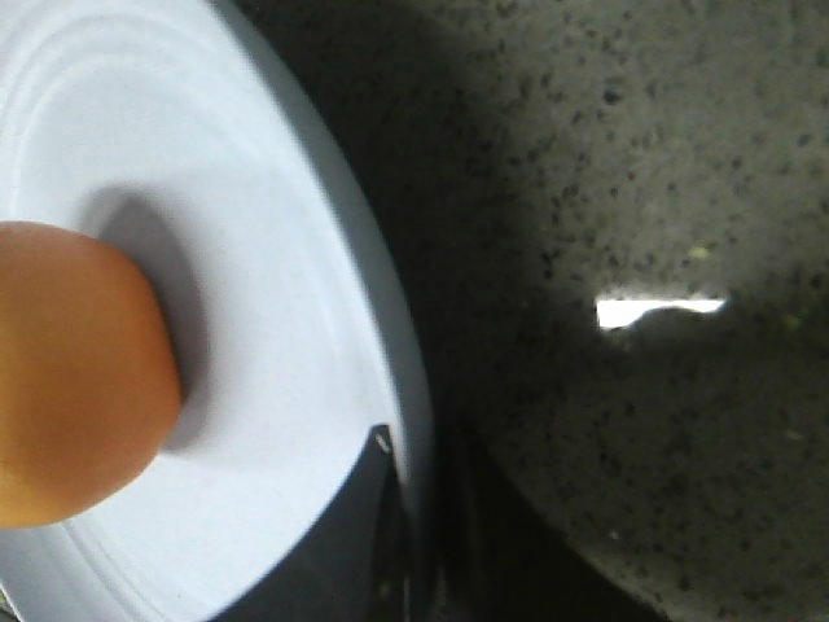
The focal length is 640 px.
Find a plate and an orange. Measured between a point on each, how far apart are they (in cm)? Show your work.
Plate: at (162, 136), depth: about 15.2 cm
Orange: at (91, 394), depth: about 13.8 cm
Gap in the image plane: about 6.0 cm
Depth gap = 15.2 - 13.8 = 1.4 cm
Total distance = sqrt(gap in the image plane^2 + depth gap^2) = sqrt(6.0^2 + 1.4^2) = 6.2 cm
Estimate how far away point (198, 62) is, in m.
0.134
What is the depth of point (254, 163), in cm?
13.6
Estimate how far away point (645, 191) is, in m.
0.109
